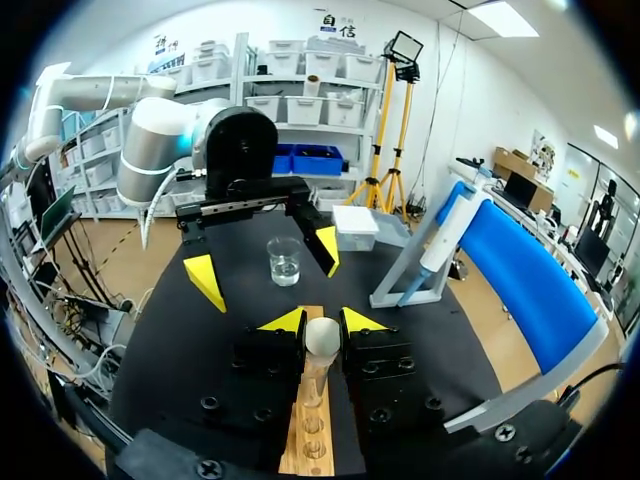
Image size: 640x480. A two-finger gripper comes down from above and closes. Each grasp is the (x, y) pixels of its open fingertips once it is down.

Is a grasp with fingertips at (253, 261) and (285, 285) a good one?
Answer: No

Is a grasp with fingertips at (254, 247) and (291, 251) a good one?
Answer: No

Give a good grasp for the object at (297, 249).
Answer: [[263, 259], [305, 257]]

